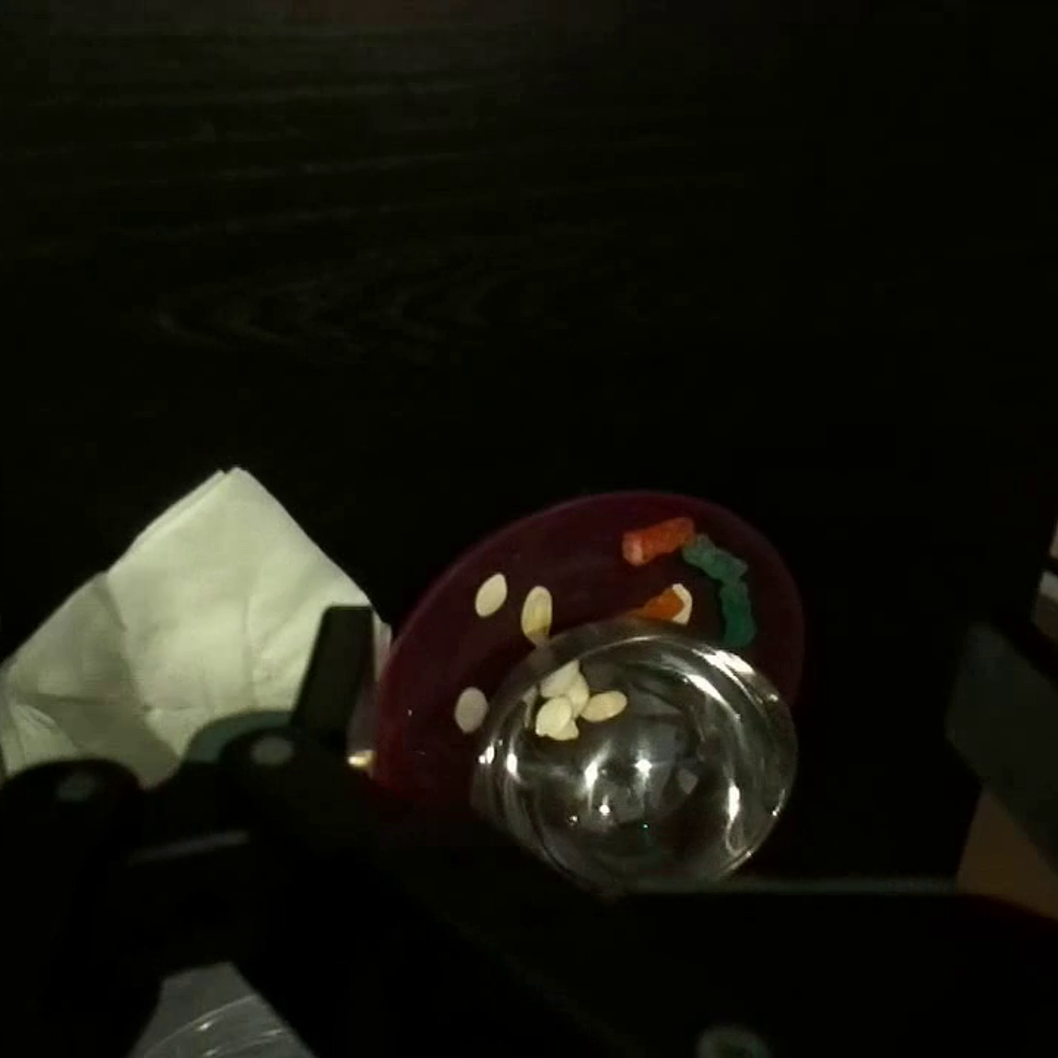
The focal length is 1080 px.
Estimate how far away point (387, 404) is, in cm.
36.8
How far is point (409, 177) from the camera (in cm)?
33.8
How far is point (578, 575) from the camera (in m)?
0.419
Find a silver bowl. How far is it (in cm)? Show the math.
Location: (642, 803)
Opposite edges: (494, 694), (776, 819)
Size in pixels = √((776 - 494)² + (819 - 694)²) = 308 px
Physical size ≈ 12.1 cm
Distance = focal length · physical size / size in pixels = 1080 · 12.1 / 308 = 42.4 cm
